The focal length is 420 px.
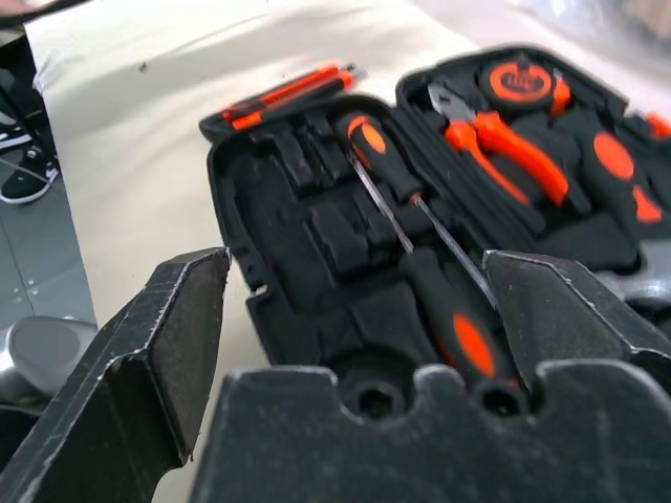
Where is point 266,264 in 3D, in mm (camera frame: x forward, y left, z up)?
(231, 35, -8)

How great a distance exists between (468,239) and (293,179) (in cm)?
11.6

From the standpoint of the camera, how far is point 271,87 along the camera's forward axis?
1.187 feet

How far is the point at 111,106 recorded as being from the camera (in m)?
0.37

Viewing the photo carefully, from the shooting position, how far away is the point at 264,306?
8.48 inches

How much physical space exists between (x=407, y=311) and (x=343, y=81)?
227 millimetres

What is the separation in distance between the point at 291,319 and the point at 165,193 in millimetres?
153

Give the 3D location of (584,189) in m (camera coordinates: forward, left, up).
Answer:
(0.245, -0.152, 0.037)

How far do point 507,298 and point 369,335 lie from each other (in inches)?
4.58

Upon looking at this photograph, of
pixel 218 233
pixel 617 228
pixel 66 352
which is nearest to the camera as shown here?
pixel 617 228

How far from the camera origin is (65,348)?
38.0 cm

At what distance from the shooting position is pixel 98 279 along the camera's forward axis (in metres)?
0.26

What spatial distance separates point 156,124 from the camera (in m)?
0.35

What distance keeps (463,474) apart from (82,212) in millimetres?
323

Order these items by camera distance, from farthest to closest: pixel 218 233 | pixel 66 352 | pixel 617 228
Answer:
pixel 66 352, pixel 218 233, pixel 617 228

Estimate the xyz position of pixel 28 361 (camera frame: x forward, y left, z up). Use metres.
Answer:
(0.363, 0.267, -0.098)

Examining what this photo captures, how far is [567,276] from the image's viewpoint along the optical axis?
7.2 centimetres

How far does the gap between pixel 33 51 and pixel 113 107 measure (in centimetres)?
16.5

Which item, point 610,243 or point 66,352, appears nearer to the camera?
point 610,243

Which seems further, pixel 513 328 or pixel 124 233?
pixel 124 233

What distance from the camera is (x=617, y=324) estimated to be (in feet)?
0.20

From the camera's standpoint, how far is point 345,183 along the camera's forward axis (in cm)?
27.9

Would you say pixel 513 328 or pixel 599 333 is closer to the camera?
pixel 599 333
